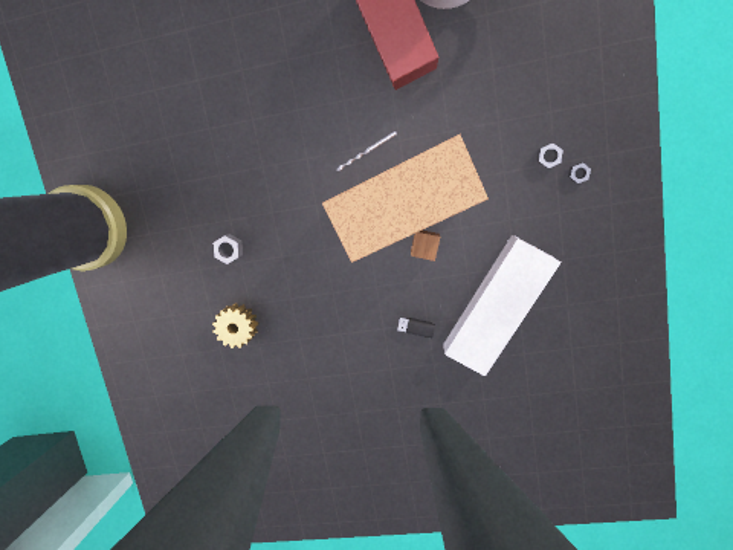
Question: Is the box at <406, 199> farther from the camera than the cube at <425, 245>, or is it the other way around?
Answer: Between the box at <406, 199> and the cube at <425, 245>, the object deeper in the scene is the cube.

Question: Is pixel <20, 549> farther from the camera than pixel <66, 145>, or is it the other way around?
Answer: Between pixel <20, 549> and pixel <66, 145>, the object deeper in the scene is pixel <20, 549>.

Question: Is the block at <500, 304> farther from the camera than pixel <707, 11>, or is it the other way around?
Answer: Between the block at <500, 304> and pixel <707, 11>, the object deeper in the scene is pixel <707, 11>.

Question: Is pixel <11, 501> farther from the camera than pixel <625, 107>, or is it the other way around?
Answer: Between pixel <11, 501> and pixel <625, 107>, the object deeper in the scene is pixel <11, 501>.

